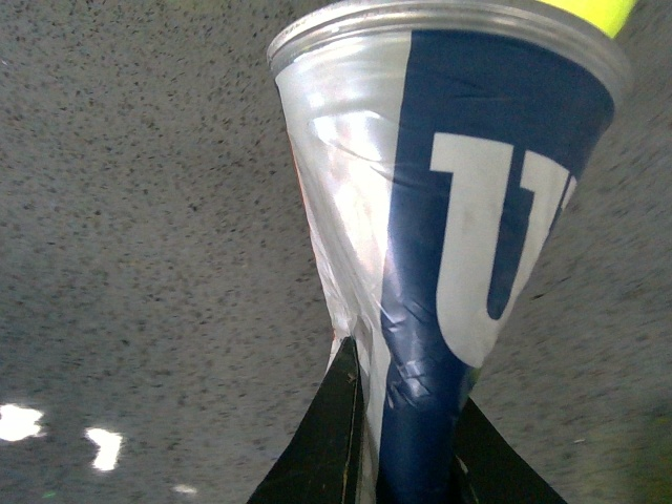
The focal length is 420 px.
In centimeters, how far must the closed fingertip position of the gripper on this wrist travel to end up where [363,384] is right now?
2.4

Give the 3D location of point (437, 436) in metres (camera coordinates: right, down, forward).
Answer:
(0.016, 0.029, 0.067)

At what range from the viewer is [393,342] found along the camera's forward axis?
0.216 feet

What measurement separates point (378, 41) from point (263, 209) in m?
0.145

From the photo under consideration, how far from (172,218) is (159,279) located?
30 mm

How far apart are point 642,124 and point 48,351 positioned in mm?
308

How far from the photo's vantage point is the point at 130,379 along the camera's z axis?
20.1 cm

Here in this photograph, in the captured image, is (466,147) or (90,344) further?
(90,344)

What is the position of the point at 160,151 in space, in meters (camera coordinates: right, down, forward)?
(-0.088, -0.052, 0.207)

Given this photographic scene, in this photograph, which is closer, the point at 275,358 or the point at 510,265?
the point at 510,265

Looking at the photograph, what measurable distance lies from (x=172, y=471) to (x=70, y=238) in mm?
124

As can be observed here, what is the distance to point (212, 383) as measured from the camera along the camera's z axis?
0.200 metres

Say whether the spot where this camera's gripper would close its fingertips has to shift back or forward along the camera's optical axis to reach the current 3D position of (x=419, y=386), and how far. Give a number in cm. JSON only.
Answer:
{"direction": "back", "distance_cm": 3.6}

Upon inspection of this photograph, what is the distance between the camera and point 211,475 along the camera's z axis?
19.8 cm

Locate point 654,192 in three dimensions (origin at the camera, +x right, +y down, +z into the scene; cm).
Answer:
(15.1, -3.1, 19.7)

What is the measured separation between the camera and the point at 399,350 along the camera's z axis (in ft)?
0.213

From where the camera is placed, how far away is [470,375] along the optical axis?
65mm

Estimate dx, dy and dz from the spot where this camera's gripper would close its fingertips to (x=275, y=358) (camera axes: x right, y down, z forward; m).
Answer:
(-0.037, 0.026, 0.099)

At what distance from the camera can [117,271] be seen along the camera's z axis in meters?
0.204

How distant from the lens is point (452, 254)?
63 millimetres

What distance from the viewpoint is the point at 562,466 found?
0.193 metres

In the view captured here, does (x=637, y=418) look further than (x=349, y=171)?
Yes

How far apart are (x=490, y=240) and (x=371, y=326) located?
0.93 inches

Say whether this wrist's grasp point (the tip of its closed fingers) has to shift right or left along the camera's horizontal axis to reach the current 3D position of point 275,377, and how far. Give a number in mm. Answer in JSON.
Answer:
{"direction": "left", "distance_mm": 37}

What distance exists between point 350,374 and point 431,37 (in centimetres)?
6.0
